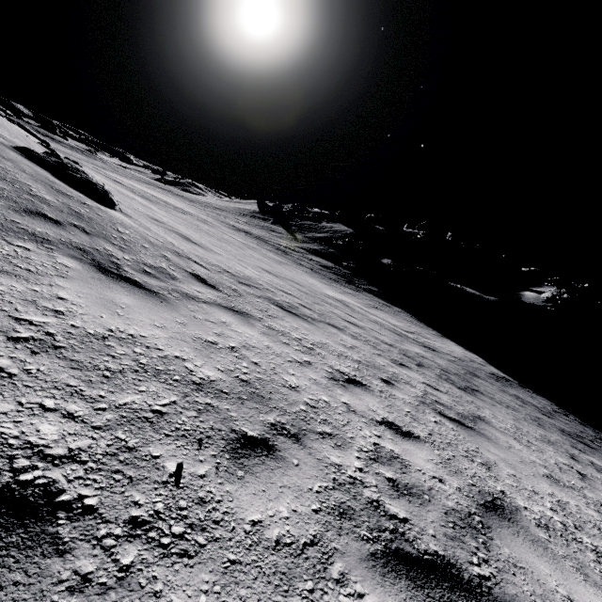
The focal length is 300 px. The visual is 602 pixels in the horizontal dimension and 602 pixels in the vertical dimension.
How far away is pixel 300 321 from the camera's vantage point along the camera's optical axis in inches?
275

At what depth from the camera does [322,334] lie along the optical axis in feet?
22.4

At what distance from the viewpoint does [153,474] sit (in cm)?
153

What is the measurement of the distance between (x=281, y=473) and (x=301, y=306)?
7136mm

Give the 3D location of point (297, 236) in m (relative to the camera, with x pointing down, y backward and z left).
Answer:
(-8.40, -39.25, 0.43)

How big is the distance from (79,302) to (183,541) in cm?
222

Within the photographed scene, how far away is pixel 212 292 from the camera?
541cm

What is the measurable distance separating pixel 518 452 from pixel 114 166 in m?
54.3

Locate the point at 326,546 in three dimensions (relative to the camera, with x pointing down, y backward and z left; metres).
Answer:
(1.36, -1.66, -0.14)

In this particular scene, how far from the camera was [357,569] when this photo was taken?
1626 millimetres

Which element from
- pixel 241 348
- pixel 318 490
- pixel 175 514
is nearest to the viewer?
pixel 175 514

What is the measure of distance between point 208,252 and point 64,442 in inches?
319

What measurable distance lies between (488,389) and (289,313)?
380 inches

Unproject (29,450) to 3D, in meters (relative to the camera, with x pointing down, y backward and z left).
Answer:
(0.66, -1.33, 1.20)

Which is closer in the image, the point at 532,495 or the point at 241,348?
the point at 241,348

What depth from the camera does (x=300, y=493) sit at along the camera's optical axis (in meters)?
1.94

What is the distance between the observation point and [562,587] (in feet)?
7.78

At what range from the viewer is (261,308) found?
6.24 metres

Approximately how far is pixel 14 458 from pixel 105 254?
3491 mm

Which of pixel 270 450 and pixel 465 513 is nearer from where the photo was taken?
pixel 270 450

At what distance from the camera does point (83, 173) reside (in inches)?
261

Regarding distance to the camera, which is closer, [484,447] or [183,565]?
[183,565]

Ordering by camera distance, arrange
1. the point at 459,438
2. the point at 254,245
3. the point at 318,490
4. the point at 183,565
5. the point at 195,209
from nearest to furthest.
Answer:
the point at 183,565, the point at 318,490, the point at 459,438, the point at 254,245, the point at 195,209
